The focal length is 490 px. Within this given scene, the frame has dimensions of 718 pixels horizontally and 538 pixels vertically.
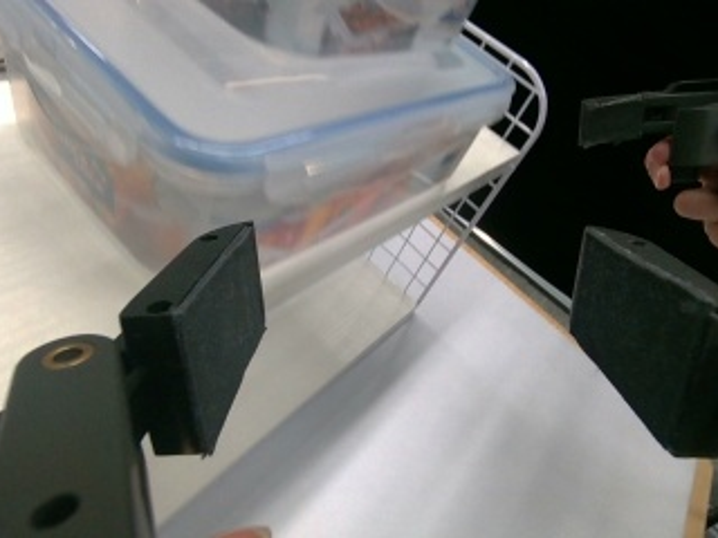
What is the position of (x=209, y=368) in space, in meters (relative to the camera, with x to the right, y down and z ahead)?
(-0.025, 0.017, 0.084)

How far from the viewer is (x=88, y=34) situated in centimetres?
13.5

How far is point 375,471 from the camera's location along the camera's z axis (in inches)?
14.51

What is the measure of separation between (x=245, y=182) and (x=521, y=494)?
37.9 cm

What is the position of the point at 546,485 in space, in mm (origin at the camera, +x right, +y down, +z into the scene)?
(163, 188, 412)

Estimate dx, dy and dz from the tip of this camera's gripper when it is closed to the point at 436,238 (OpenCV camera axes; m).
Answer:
(0.084, -0.032, 0.481)

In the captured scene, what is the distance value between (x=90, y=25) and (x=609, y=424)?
0.533 m

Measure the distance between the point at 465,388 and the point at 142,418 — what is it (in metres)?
0.408

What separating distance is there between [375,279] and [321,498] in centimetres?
21.2

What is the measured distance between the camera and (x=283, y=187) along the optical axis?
0.142 m

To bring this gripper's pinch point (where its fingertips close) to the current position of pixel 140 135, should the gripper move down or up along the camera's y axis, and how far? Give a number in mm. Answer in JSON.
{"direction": "up", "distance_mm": 29}

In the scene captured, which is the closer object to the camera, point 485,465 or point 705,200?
point 705,200

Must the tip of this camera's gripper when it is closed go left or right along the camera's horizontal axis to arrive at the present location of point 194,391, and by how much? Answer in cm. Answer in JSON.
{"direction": "left", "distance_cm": 3.7}

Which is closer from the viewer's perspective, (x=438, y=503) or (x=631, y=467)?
(x=438, y=503)

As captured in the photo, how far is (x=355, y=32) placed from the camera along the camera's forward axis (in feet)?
0.571

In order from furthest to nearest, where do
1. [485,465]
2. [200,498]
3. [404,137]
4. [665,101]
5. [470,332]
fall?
1. [470,332]
2. [485,465]
3. [200,498]
4. [665,101]
5. [404,137]

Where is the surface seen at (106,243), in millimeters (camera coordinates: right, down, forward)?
(-89, -9, 177)

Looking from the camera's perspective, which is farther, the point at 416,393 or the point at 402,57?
the point at 416,393

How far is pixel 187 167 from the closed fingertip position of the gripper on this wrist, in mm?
60

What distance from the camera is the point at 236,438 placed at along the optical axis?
0.336 meters

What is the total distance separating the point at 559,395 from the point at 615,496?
102mm

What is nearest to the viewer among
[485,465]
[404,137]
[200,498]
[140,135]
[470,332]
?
[140,135]

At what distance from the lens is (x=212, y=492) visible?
12.62 inches

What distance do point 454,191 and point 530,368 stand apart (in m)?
0.294

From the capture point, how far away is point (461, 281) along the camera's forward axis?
0.556m

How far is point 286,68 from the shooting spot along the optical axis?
0.161 m

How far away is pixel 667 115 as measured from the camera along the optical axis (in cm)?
26.0
